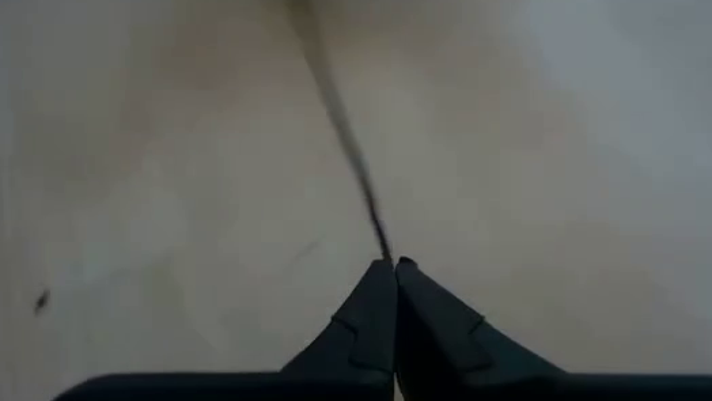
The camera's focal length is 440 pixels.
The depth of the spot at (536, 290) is 0.126 m.
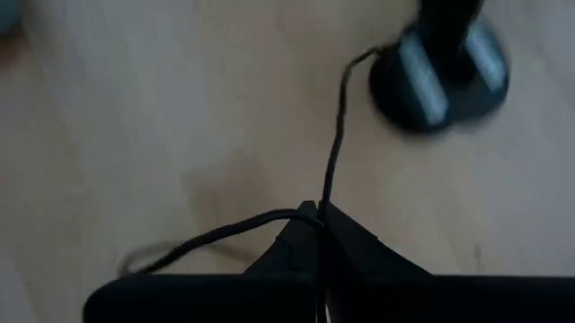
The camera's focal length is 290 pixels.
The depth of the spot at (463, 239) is 0.179 m.
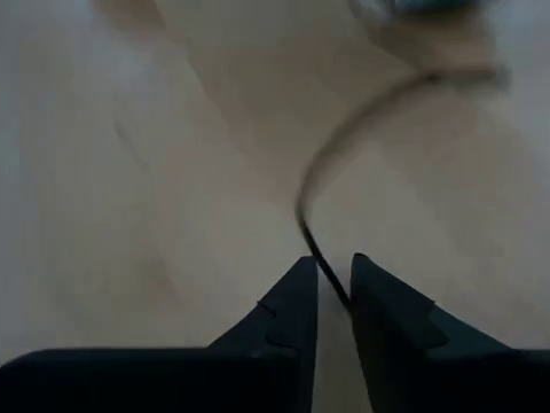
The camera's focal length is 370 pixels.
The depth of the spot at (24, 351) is 0.130 m.
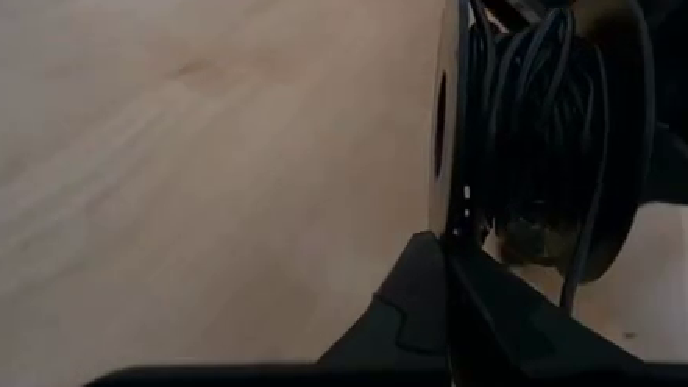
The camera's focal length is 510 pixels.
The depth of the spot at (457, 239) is 0.098 m.
